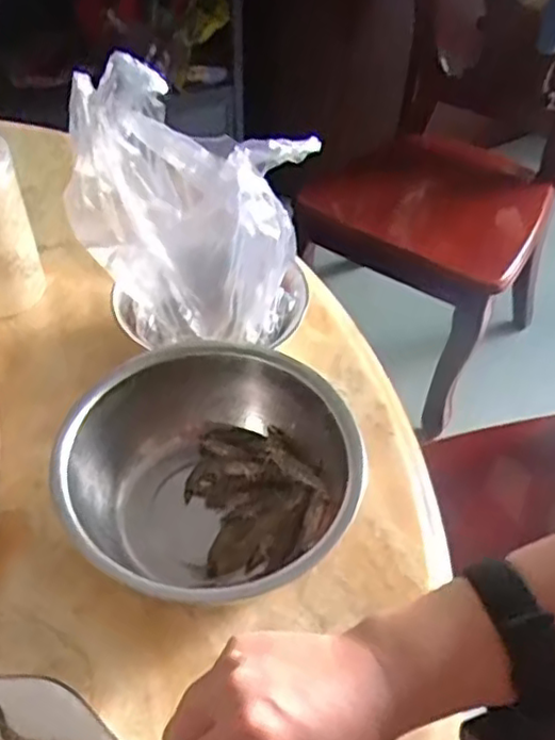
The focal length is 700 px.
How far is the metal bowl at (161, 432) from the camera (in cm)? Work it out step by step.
Edges: (50, 473), (367, 473)
Actual size ≈ 23.4 cm
Apparent size = 367 - 50 = 317 px
Distance = focal length × actual size / apparent size = 700 × 23.4 / 317 = 51.7 cm
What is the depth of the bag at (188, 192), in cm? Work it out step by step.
Edges: (147, 65), (149, 347)
Actual size ≈ 21.7 cm
Apparent size = √((149 - 147)² + (347 - 65)²) = 282 px
Distance = focal length × actual size / apparent size = 700 × 21.7 / 282 = 53.9 cm
